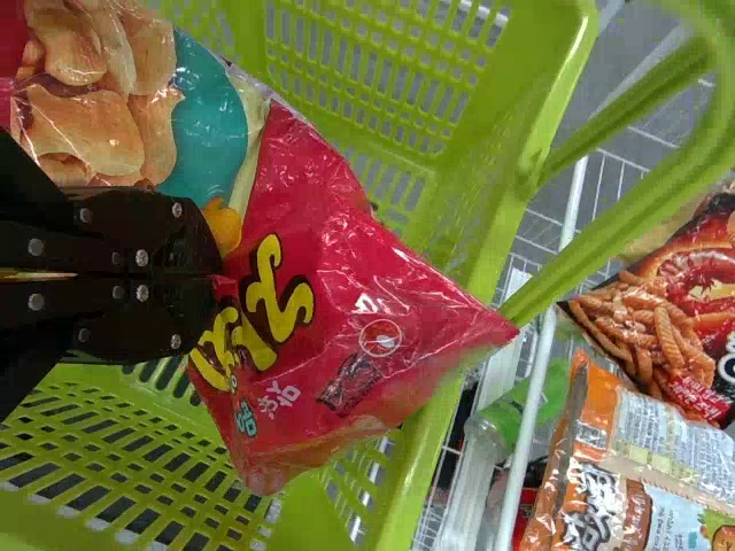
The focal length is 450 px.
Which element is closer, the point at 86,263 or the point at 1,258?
the point at 1,258

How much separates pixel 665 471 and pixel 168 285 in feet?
1.175

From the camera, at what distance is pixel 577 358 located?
383 mm

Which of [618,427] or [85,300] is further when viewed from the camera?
[618,427]

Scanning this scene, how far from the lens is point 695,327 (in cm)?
36.5

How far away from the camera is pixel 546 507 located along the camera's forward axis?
0.333m

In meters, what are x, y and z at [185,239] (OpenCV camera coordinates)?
(-0.060, -0.011, 0.145)

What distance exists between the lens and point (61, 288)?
9.9 cm

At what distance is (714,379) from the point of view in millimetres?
367

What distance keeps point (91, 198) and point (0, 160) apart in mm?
22

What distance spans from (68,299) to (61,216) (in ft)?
0.065

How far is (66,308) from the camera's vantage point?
100 millimetres

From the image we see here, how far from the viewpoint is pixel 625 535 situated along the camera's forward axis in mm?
309

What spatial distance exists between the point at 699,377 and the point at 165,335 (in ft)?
1.349

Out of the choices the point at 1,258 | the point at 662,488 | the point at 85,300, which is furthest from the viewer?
the point at 662,488

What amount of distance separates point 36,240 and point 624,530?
37.6 centimetres

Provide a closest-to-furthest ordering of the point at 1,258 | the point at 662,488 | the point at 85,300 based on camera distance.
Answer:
the point at 1,258
the point at 85,300
the point at 662,488

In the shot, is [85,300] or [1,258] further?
[85,300]

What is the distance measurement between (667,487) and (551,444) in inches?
3.13

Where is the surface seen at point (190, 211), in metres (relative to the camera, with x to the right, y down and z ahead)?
(-0.059, -0.020, 0.146)

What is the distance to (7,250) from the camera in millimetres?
87

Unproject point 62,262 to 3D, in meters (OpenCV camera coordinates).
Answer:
(-0.069, -0.002, 0.100)

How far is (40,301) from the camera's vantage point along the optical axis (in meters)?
0.094
